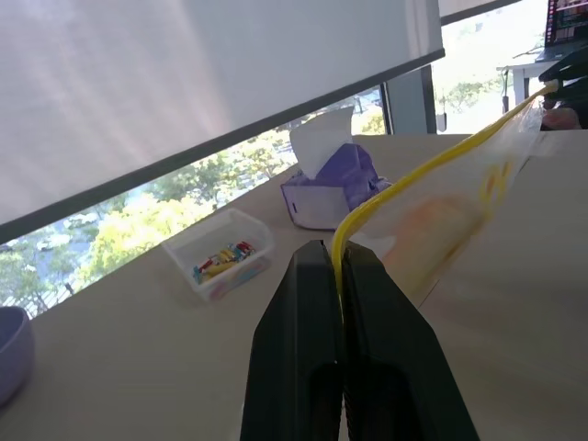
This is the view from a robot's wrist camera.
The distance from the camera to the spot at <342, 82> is 94.4 centimeters.
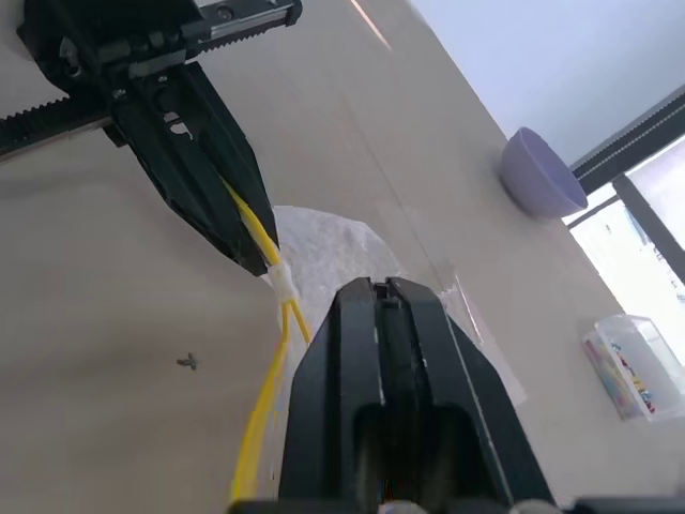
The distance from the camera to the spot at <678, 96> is 71.4 centimeters.
